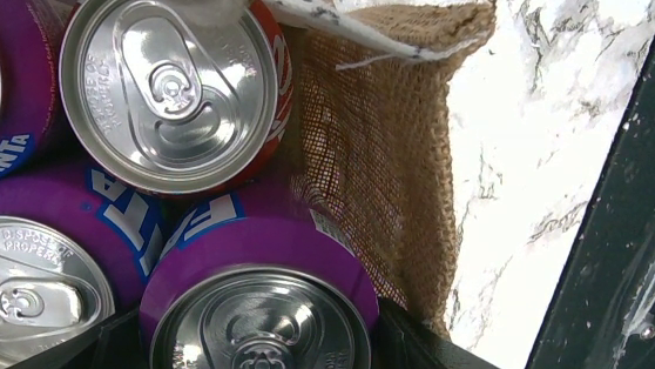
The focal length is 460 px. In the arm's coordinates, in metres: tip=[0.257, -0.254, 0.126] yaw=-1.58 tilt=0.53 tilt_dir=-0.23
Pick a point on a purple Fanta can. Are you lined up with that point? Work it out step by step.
Purple Fanta can: pixel (260, 303)
Spot straight below the gripper: (263, 305)
Gap right in the image: about -0.003 m
Gap up in the image: about 0.019 m
Image right, in the arm's axes = (cos(yaw), sin(yaw)) = (cos(-1.58), sin(-1.58)) = (-0.009, -1.000)
Image up, in the arm's axes = (-sin(yaw), cos(yaw)) = (1.000, -0.009)
Move = gap right * image right + gap up * image up = -0.003 * (-0.009, -1.000) + 0.019 * (1.000, -0.009) = (0.019, 0.003) m
Goal = tip + move = (0.257, -0.254) + (0.019, 0.003) = (0.276, -0.251) m
Length of the move = sqrt(0.019^2 + 0.003^2) = 0.019 m
Lined up (within 0.02 m)? 0.019 < 0.02, so yes
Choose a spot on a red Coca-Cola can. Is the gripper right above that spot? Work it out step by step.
Red Coca-Cola can: pixel (179, 104)
Spot straight below the gripper: (263, 305)
Gap right in the image: about -0.021 m
Gap up in the image: about 0.063 m
Image right, in the arm's axes = (cos(yaw), sin(yaw)) = (cos(-1.58), sin(-1.58)) = (-0.009, -1.000)
Image up, in the arm's axes = (-sin(yaw), cos(yaw)) = (1.000, -0.009)
Move = gap right * image right + gap up * image up = -0.021 * (-0.009, -1.000) + 0.063 * (1.000, -0.009) = (0.063, 0.020) m
Goal = tip + move = (0.257, -0.254) + (0.063, 0.020) = (0.320, -0.234) m
Length of the move = sqrt(0.063^2 + 0.020^2) = 0.066 m
Lined up (within 0.02 m)? 0.066 >= 0.02, so no
